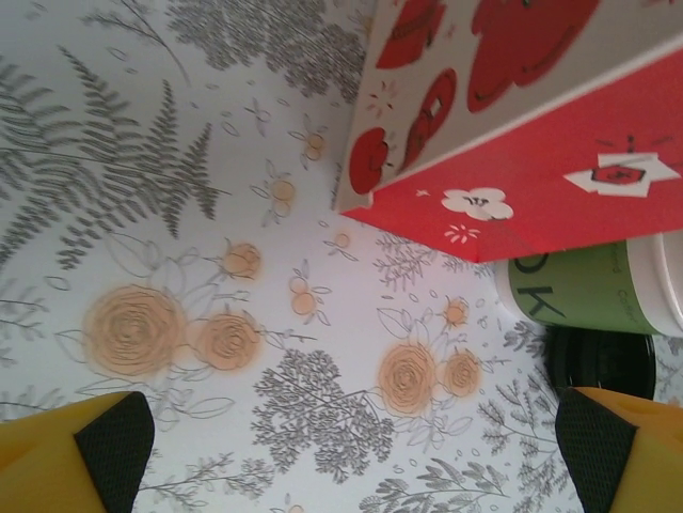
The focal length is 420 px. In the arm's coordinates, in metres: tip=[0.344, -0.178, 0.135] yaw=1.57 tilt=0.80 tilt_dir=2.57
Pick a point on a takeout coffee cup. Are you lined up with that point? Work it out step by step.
Takeout coffee cup: at (617, 285)
Spot straight below the gripper: (228, 374)
Offset right in the image ~ 0.171 m
Offset up in the image ~ 0.039 m
Image right, in the arm's axes = (cos(yaw), sin(yaw)) = (cos(1.57), sin(1.57)) = (0.001, 1.000)
Image up, in the arm's axes = (-sin(yaw), cos(yaw)) = (-1.000, 0.001)
Move = offset right * image right + offset up * image up = 0.171 * (0.001, 1.000) + 0.039 * (-1.000, 0.001) = (-0.039, 0.171) m
Goal = tip + move = (0.344, -0.178) + (-0.039, 0.171) = (0.305, -0.007) m
Distance to move = sqrt((-0.039)**2 + 0.171**2) = 0.175 m
Lined up (within 0.02 m)? 0.175 >= 0.02, so no
